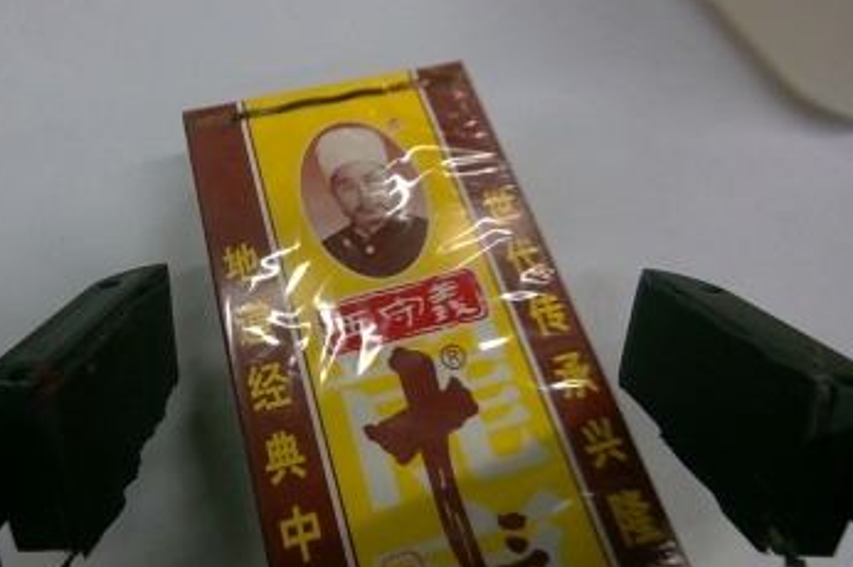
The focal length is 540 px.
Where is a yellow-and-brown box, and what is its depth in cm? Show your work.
Position in the image: (420, 338)
Edges: (235, 379), (574, 314)
Size in the image = √((574 − 235)² + (379 − 314)²) = 345 px
Physical size ≈ 5.6 cm
Depth = focal length × physical size / size in the image = 540 × 5.6 / 345 = 8.8 cm
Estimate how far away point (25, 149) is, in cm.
12.6
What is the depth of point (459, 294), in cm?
9.0
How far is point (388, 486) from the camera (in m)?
0.078
